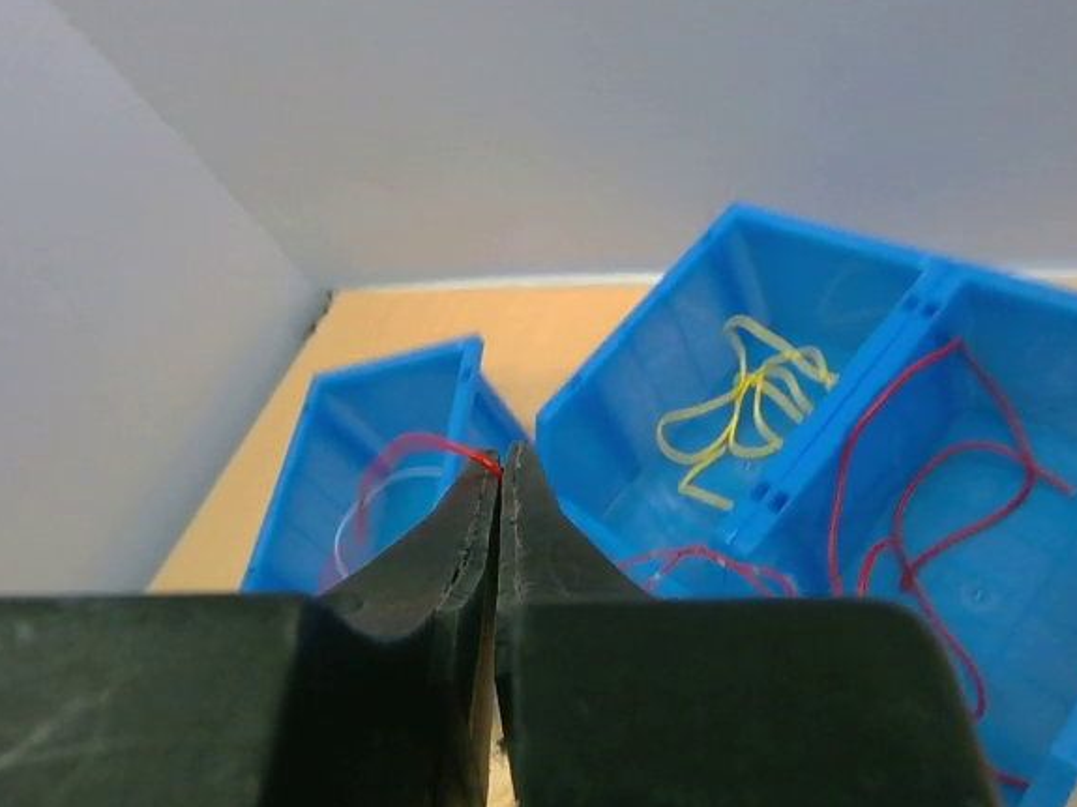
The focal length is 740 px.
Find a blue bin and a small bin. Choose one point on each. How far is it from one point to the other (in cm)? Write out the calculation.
Blue bin: at (435, 388), depth ≈ 56.4 cm
Small bin: at (1029, 594), depth ≈ 37.9 cm
Offset in the image plane ≈ 34.6 cm
Depth offset = 56.4 − 37.9 = 18.5 cm
Total distance = √(offset in the image plane² + depth offset²) = √(34.6² + 18.5²) = 39.2 cm
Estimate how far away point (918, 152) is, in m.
0.469
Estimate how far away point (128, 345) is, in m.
0.716
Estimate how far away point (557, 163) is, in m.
0.595
